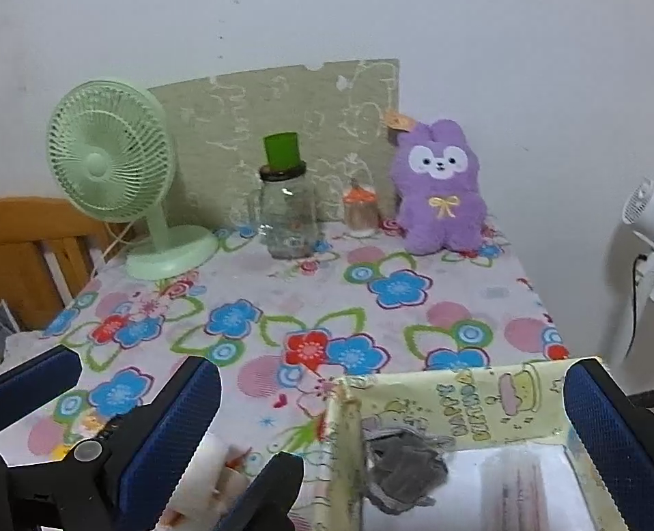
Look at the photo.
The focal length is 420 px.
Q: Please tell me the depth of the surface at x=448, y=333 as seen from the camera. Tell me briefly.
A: Close to 17.7 inches.
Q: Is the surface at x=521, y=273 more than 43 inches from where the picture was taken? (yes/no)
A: no
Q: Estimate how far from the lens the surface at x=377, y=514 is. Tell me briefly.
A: Approximately 10.5 inches.
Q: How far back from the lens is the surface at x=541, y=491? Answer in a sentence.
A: It's about 9.9 inches away.
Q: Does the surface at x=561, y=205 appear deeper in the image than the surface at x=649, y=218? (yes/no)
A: yes
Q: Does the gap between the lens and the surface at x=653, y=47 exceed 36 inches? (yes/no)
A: no
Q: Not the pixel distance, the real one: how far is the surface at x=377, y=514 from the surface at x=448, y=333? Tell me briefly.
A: Roughly 9.2 inches.
